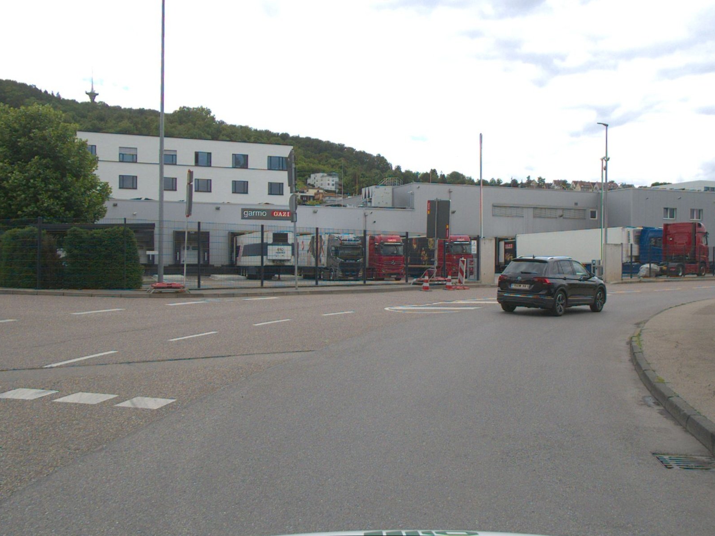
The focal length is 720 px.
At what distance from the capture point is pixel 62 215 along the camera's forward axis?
3725 cm

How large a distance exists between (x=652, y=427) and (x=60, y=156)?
35.8 m

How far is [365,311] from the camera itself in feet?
64.0

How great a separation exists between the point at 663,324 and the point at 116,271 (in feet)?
51.0

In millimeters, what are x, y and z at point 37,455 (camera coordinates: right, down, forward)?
(-2419, 1353, 5558)

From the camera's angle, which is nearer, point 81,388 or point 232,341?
point 81,388

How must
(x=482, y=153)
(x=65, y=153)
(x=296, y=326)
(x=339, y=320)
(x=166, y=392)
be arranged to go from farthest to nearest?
1. (x=65, y=153)
2. (x=482, y=153)
3. (x=339, y=320)
4. (x=296, y=326)
5. (x=166, y=392)

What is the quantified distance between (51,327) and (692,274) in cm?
4698

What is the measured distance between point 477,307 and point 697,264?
1443 inches

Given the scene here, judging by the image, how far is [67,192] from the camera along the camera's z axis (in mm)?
37367

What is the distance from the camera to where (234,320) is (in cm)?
1598

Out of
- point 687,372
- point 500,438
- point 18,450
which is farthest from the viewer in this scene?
point 687,372

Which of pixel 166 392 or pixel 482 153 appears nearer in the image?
pixel 166 392

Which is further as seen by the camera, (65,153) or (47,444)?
(65,153)

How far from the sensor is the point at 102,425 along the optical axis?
256 inches

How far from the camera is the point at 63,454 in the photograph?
5568mm

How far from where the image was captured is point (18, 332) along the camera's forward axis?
42.1 feet

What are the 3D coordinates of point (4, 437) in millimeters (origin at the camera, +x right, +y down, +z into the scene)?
(-2882, 1322, 6016)

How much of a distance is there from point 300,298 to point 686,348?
13006 millimetres

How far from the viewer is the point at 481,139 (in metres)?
34.7

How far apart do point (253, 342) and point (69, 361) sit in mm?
3329

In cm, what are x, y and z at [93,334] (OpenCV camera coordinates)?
(-460, 111, 1278)

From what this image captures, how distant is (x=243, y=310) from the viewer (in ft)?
59.3
